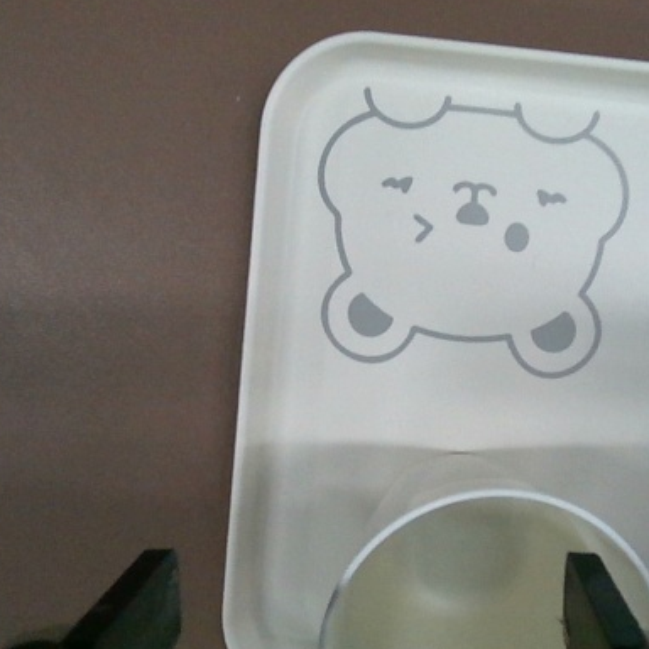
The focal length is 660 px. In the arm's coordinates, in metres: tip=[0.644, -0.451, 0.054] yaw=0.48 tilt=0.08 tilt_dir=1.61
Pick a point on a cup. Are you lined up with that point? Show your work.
Cup: at (443, 629)
Where the gripper would land: (375, 543)
Offset right in the image ~ 0.021 m
Offset up in the image ~ -0.031 m
Image right, in the arm's axes = (cos(yaw), sin(yaw)) = (cos(0.48), sin(0.48)) = (0.887, 0.462)
Image up, in the arm's axes = (-sin(yaw), cos(yaw)) = (-0.462, 0.887)
Move = offset right * image right + offset up * image up = 0.021 * (0.887, 0.462) + (-0.031) * (-0.462, 0.887) = (0.033, -0.018) m
New position = tip + move = (0.644, -0.451) + (0.033, -0.018) = (0.677, -0.469) m
Length of the move = sqrt(0.033**2 + (-0.018)**2) = 0.038 m
Lined up (within 0.02 m)? 0.038 >= 0.02, so no
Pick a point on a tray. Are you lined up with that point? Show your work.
Tray: at (607, 278)
Where the gripper would land: (375, 543)
Offset right in the image ~ 0.079 m
Offset up in the image ~ 0.081 m
Image right, in the arm's axes = (cos(yaw), sin(yaw)) = (cos(0.48), sin(0.48)) = (0.887, 0.462)
Image up, in the arm's axes = (-sin(yaw), cos(yaw)) = (-0.462, 0.887)
Move = offset right * image right + offset up * image up = 0.079 * (0.887, 0.462) + 0.081 * (-0.462, 0.887) = (0.033, 0.108) m
New position = tip + move = (0.644, -0.451) + (0.033, 0.108) = (0.677, -0.343) m
Length of the move = sqrt(0.033**2 + 0.108**2) = 0.113 m
Lined up (within 0.02 m)? 0.113 >= 0.02, so no
